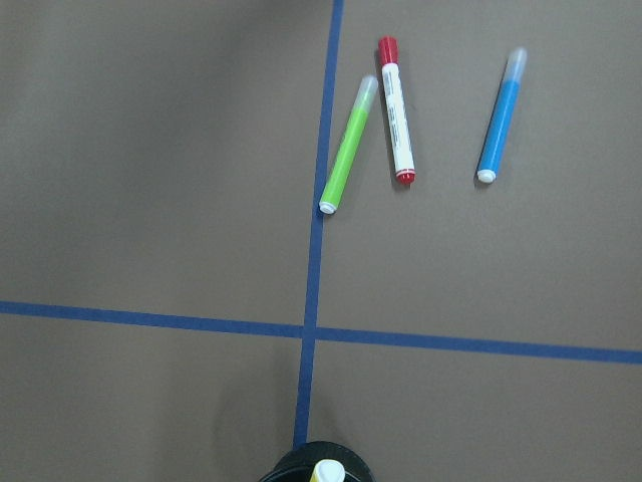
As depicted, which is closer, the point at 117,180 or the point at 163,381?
the point at 163,381

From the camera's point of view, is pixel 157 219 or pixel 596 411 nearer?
pixel 596 411

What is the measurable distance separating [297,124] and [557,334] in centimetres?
27.7

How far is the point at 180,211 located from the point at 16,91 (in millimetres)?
210

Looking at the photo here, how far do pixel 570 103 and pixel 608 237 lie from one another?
12.4 cm

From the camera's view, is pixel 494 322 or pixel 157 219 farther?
pixel 157 219

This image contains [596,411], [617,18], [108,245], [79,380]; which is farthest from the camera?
[617,18]

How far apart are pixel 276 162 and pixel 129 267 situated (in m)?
0.153

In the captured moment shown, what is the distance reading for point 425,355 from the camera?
1.182 ft

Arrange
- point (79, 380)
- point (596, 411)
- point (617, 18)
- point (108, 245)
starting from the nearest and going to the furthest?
1. point (596, 411)
2. point (79, 380)
3. point (108, 245)
4. point (617, 18)

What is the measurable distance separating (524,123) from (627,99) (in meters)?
0.096

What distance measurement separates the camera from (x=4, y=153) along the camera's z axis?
1.398 feet

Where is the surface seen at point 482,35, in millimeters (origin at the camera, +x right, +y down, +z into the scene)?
(151, -194, 435)

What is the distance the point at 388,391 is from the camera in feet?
1.164

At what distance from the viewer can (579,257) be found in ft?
1.230

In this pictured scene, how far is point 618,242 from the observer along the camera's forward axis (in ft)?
1.236

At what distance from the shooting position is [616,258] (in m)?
0.373

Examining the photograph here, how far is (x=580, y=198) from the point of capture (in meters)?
0.388

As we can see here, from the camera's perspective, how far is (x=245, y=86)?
43.3 cm

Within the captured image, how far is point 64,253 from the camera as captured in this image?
1.304 feet

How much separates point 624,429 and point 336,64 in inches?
14.93

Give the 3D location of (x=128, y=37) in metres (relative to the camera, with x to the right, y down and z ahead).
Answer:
(-0.188, -0.200, 0.454)

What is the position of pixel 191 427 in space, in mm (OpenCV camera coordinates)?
(-99, 141, 355)
